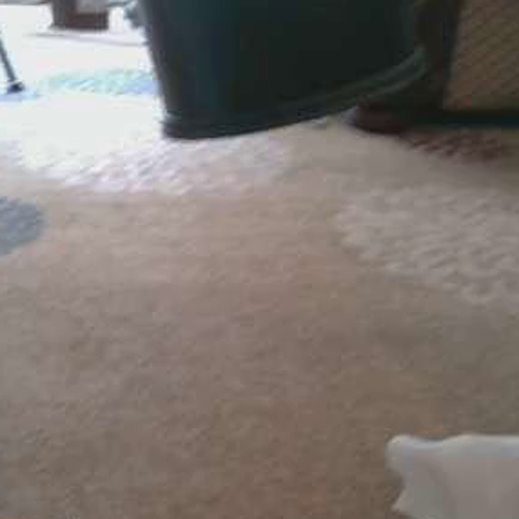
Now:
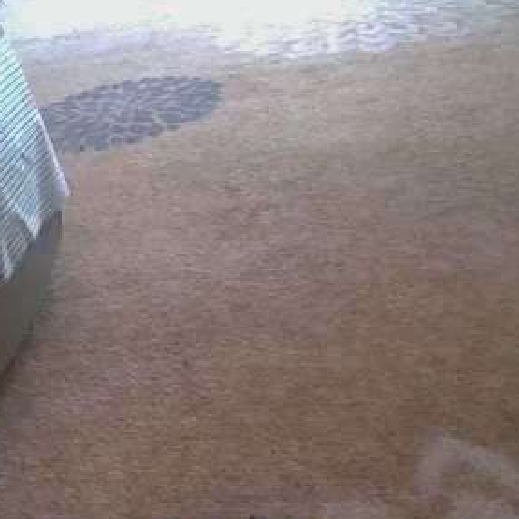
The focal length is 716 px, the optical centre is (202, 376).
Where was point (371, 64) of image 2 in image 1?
[172, 207]
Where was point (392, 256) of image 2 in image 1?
[226, 391]
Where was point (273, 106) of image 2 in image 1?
[95, 239]
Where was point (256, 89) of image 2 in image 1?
[76, 220]
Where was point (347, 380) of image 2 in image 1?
[213, 499]
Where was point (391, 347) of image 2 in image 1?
[240, 471]
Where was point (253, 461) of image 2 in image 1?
out of view
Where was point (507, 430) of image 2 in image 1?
out of view
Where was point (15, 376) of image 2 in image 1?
out of view
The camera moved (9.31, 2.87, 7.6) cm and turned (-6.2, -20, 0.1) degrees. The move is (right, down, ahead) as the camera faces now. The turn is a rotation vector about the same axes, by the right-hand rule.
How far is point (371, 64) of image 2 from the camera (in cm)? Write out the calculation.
Same point in image 1: (172, 207)
Lens distortion: small
With the camera's turn undone = (172, 207) rotated by (6.2, 20, -0.1) degrees = (432, 111)
Shift in x = 432 - 371 = 61 px
Pixels from centre = 432 - 202 = 230 px
Depth = (focal length × move right - pixels from centre × move ahead) / shift = (716 × 9.31 - 230 × 7.6) / 61 = (6665.96 - 1748) / 61 = 4917.96 / 61 = 80.6 cm
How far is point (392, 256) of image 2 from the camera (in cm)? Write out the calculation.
Same point in image 1: (226, 391)
Lens distortion: small
With the camera's turn undone = (226, 391) rotated by (6.2, 20, -0.1) degrees = (491, 310)
Shift in x = 491 - 392 = 99 px
Pixels from centre = 491 - 202 = 289 px
Depth = (focal length × move right - pixels from centre × move ahead) / shift = (716 × 9.31 - 289 × 7.6) / 99 = (6665.96 - 2196.4) / 99 = 4469.56 / 99 = 45.1 cm
